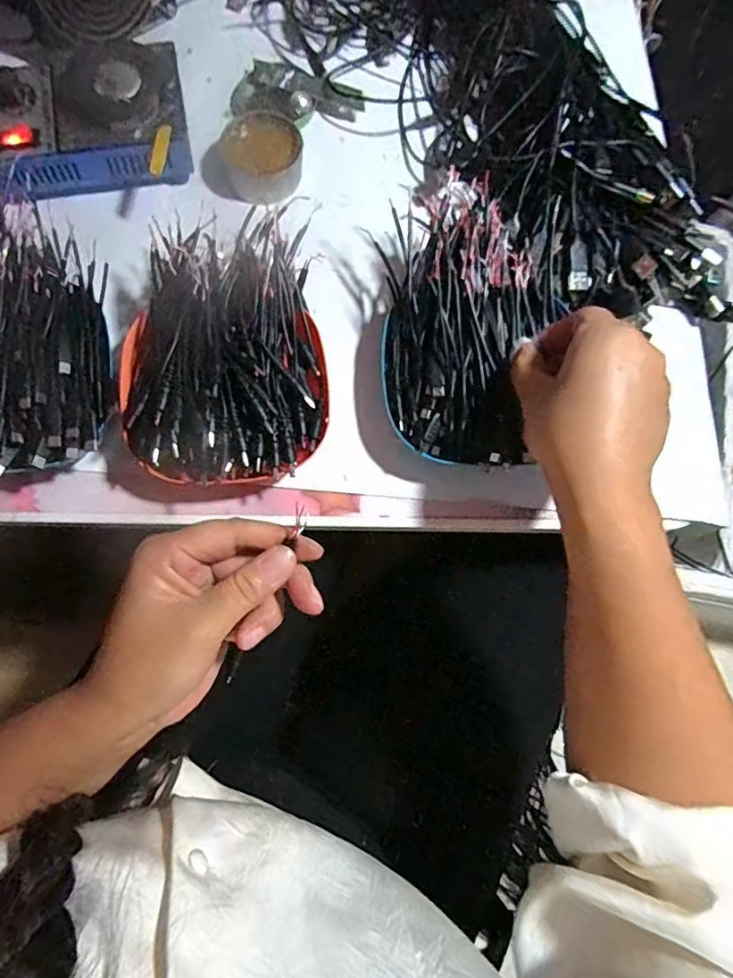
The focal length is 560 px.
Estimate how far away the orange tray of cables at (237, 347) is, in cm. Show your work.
Edges: (251, 211), (251, 482)
Physical span: about 18.5 cm
Span in pixels = 482 - 211 = 271 px
Distance = focal length * physical span / span in pixels = 560 * 18.5 / 271 = 38.2 cm
